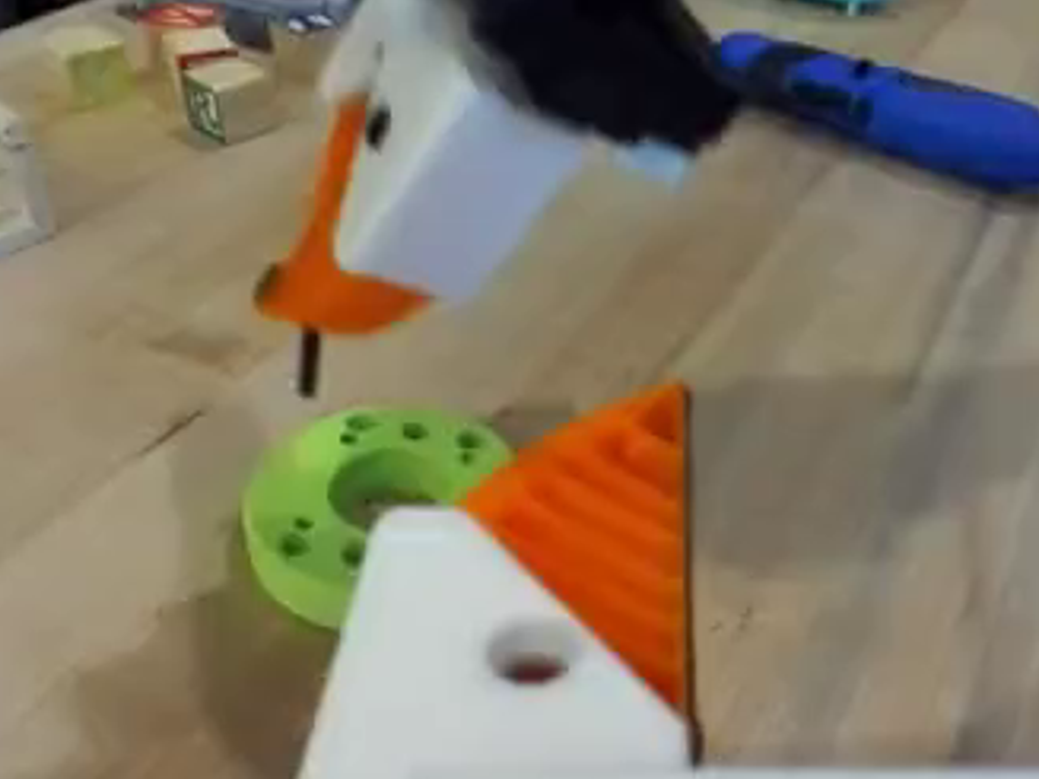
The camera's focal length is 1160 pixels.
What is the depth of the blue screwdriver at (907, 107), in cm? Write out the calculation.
Physical size ≈ 4.3 cm
Edge pixels: (895, 153), (917, 74)
Size in the image = √((917 − 895)² + (153 − 74)²) = 82 px
Depth = focal length × physical size ÷ size in the image = 1160 × 4.3 ÷ 82 = 60.8 cm
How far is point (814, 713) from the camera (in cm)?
34.2
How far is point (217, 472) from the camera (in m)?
0.394
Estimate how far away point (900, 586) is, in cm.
38.6
